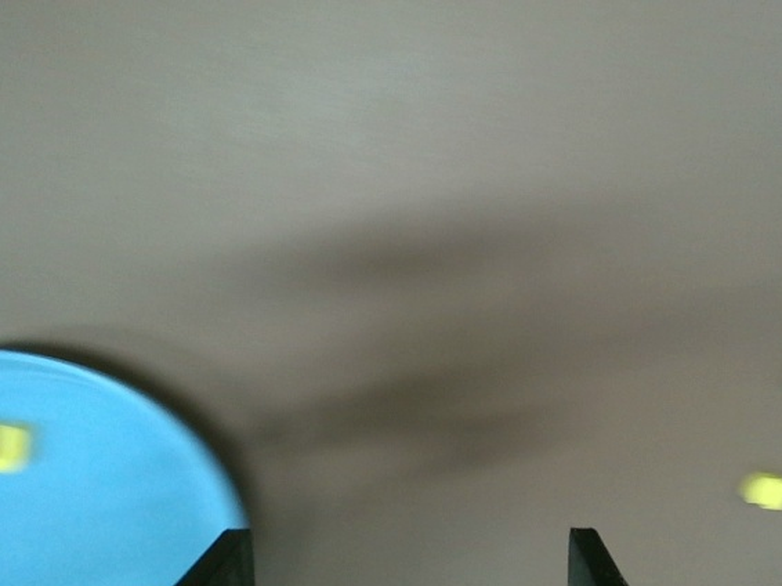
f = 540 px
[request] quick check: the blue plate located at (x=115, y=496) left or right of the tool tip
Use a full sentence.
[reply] Relative to my fingers, the blue plate located at (x=115, y=496) is on my left.
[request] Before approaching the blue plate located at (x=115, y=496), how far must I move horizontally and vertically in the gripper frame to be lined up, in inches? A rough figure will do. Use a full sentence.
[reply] The alignment correction needed for the blue plate located at (x=115, y=496) in the gripper's frame is 6 in left and 1 in down.
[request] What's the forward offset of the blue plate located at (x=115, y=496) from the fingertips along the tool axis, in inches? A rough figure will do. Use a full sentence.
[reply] Only counting the approach direction, the blue plate located at (x=115, y=496) is forward of the fingertip plane by 4 in.
